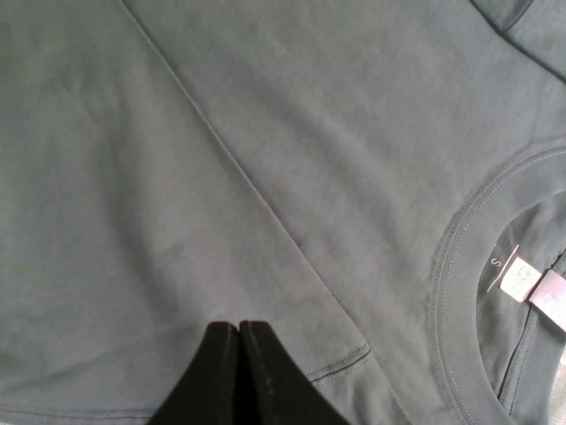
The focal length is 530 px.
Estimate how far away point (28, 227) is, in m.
0.258
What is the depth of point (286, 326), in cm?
27.9
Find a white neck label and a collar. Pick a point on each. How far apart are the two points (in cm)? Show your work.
White neck label: at (533, 283), depth ≈ 29.5 cm
Collar: at (456, 236), depth ≈ 28.9 cm
Gap in the image plane ≈ 5.2 cm
Depth gap = 29.5 − 28.9 = 0.6 cm
Total distance = √(gap in the image plane² + depth gap²) = √(5.2² + 0.6²) = 5.2 cm
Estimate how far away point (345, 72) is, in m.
0.278
